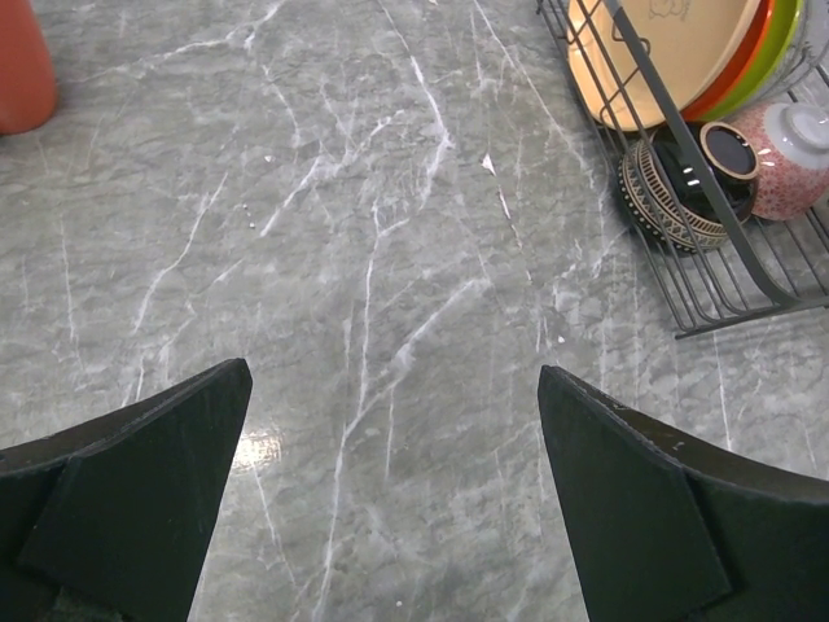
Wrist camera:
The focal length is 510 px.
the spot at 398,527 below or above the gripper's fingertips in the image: below
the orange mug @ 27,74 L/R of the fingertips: left
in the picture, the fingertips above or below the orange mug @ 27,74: below
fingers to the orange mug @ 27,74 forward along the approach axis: 0.230 metres
